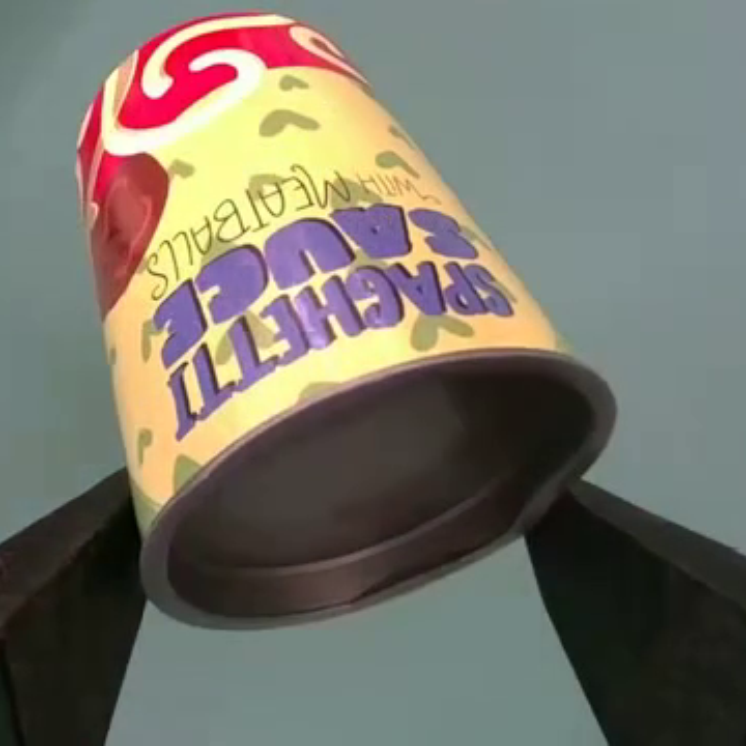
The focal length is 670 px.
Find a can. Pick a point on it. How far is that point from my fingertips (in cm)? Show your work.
Where the fingertips would meet: at (343, 497), depth ≈ 11.0 cm
Can: at (297, 249), depth ≈ 8.1 cm
Ahead = object depth − fingertip depth = 8.1 − 11.0 = -2.9 cm
Right of the fingertips ≈ -0.8 cm
Down from the fingertips ≈ -3.5 cm
Distance = √(ahead² + right² + down²) = √((-2.9)² + (-0.8)² + (-3.5)²) = 4.6 cm
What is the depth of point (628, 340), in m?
0.225
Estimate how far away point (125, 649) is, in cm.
9.1
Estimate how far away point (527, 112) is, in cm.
22.7
